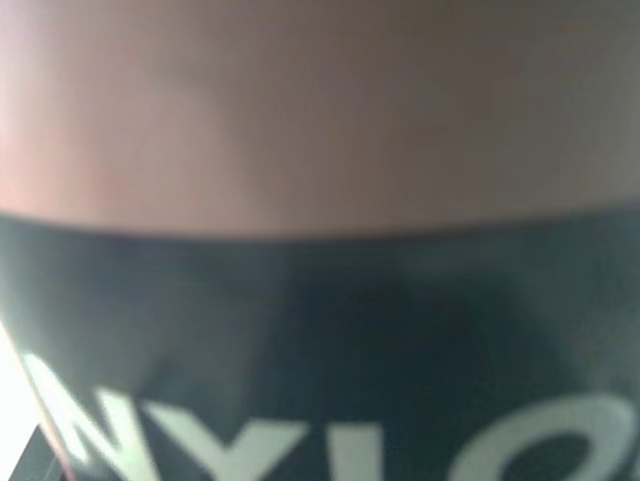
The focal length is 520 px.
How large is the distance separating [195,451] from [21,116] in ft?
0.147

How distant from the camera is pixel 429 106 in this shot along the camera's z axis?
0.156ft

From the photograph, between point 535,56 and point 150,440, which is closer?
point 535,56

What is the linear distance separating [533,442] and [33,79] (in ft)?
0.230

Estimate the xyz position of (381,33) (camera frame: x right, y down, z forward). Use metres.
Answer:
(0.005, -0.017, 0.045)

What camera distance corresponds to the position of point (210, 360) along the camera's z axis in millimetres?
59

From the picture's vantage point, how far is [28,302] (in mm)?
65

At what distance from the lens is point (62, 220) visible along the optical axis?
0.185 feet

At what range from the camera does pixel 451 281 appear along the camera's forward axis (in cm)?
5.4

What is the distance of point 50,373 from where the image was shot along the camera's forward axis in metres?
0.070

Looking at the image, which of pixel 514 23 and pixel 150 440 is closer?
pixel 514 23

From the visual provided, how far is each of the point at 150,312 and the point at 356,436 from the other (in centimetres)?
2.8

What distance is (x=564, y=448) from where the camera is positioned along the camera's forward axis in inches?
2.57

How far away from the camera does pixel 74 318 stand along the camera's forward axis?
0.062 metres

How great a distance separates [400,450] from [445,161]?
3.5 cm

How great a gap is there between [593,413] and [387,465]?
1.03 inches

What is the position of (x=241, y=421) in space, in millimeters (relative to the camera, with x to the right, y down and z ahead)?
(-10, 22, 62)

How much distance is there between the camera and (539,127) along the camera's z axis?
4.9 cm

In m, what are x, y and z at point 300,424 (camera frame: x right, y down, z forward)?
(-0.002, 0.022, 0.061)

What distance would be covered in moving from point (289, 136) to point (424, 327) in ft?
0.080
